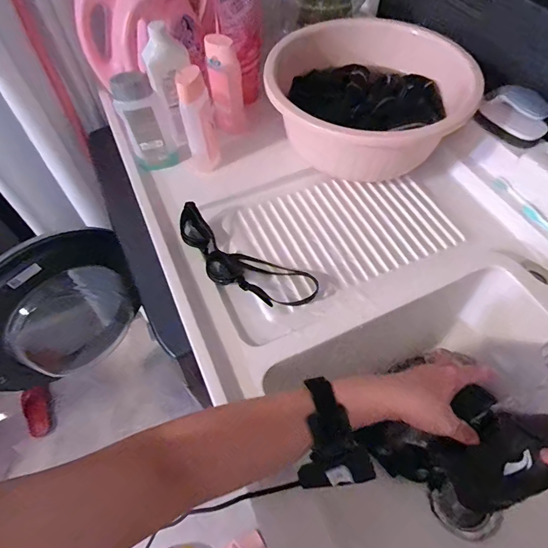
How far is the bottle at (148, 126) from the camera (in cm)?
63.2
